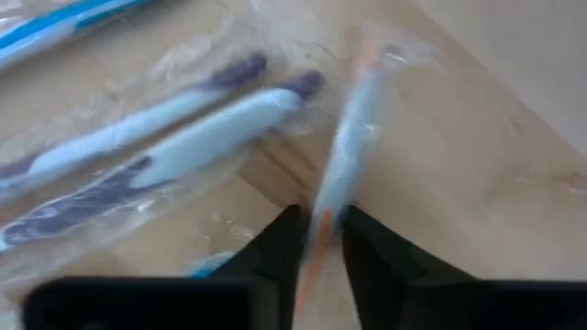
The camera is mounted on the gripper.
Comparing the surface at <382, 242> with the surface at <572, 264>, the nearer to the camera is the surface at <382, 242>.
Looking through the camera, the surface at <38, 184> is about 0.085 m away.
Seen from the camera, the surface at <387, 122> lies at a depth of 0.096 m.
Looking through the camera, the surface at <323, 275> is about 0.098 m away.
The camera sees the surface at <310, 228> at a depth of 0.096 m.
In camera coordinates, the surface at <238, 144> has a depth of 0.091 m.
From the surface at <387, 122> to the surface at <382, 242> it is 0.040 m.
